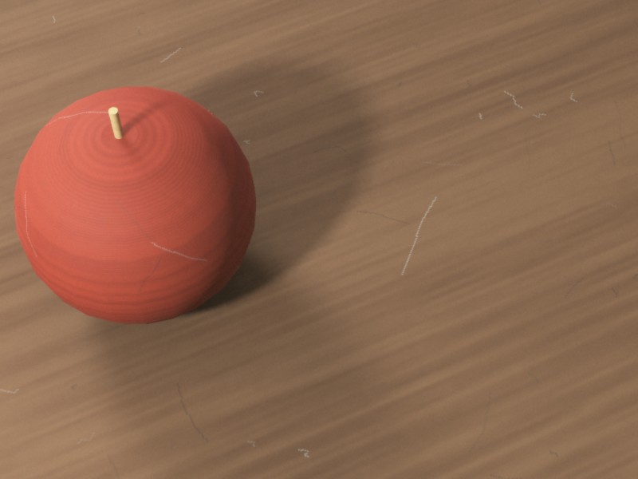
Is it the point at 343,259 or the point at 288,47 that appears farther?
the point at 288,47

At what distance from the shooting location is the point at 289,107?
426 millimetres

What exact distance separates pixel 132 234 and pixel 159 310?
2.8 centimetres

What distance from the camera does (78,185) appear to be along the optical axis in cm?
33.3

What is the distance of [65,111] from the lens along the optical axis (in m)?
0.351

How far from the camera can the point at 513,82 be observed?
430mm

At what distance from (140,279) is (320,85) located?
4.89 inches

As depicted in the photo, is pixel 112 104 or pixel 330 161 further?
pixel 330 161

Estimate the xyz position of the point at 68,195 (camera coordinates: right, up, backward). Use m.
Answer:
(-0.067, 0.012, -0.333)

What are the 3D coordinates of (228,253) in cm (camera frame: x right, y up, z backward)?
(-2.5, -0.4, -34.9)

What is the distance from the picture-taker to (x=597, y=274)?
384 mm

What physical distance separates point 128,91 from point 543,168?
14.0cm

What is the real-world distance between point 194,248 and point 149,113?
40 millimetres

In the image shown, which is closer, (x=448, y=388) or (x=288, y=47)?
(x=448, y=388)

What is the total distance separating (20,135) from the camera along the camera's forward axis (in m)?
0.423

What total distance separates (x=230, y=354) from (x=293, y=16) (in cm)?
14.0

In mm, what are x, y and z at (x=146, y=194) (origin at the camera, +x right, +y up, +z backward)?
(-46, 12, -332)

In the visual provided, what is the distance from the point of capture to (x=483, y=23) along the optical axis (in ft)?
1.463

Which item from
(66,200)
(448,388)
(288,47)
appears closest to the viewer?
(66,200)

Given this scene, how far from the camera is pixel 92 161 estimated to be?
0.334 m

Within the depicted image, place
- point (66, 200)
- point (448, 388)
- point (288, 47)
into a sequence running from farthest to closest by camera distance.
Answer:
1. point (288, 47)
2. point (448, 388)
3. point (66, 200)

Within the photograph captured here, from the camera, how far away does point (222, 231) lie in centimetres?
34.3

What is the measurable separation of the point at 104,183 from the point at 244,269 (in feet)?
0.233
